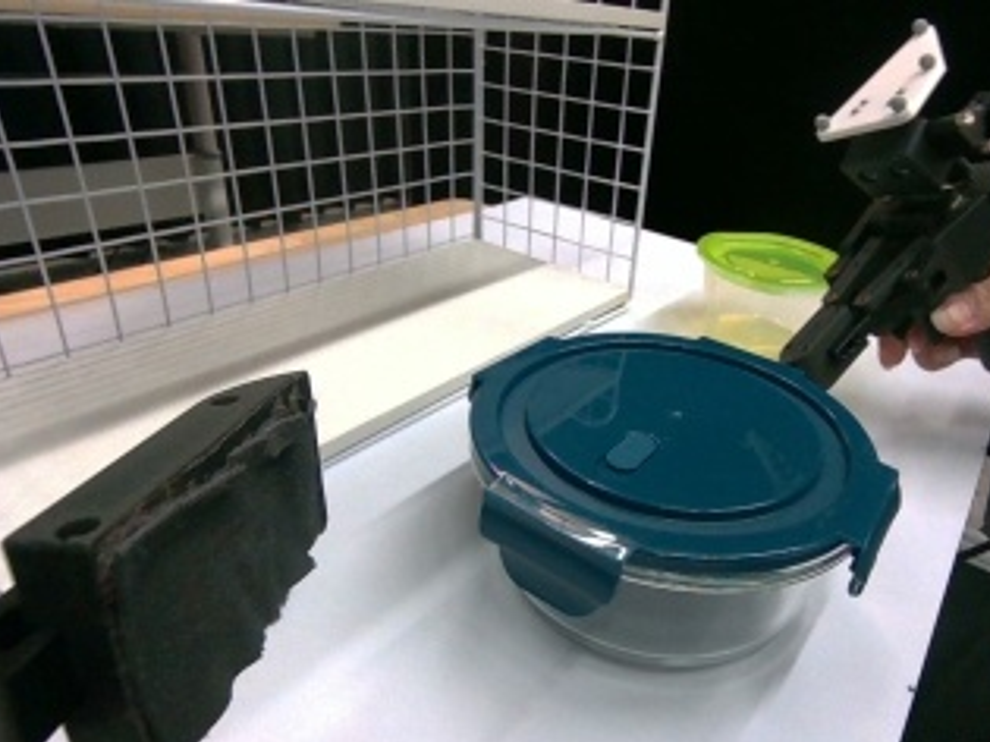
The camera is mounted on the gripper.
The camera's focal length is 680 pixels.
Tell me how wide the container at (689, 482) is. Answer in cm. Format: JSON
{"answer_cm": 13.9}
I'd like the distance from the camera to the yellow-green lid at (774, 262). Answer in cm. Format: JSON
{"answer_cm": 45.8}
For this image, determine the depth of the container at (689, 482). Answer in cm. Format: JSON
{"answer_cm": 22.5}
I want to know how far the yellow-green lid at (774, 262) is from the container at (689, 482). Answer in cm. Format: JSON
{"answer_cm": 27.4}
